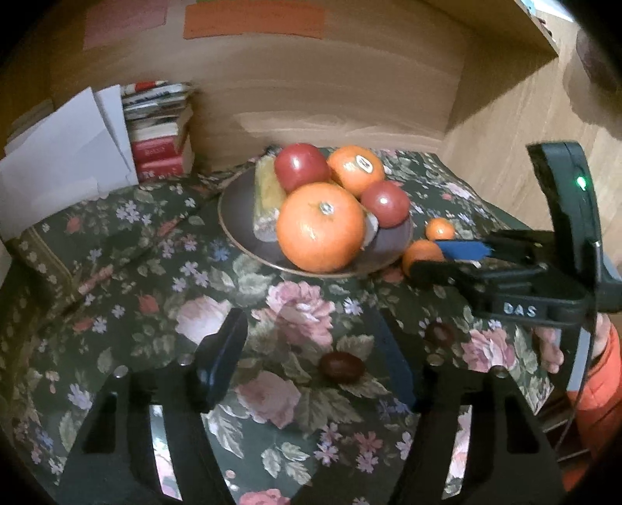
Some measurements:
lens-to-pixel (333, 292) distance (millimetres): 181
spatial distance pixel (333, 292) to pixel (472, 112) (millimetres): 470
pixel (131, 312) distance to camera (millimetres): 134
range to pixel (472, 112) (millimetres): 341
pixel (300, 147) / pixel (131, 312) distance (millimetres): 188
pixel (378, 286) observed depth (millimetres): 189
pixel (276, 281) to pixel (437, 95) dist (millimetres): 482
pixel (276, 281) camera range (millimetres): 182
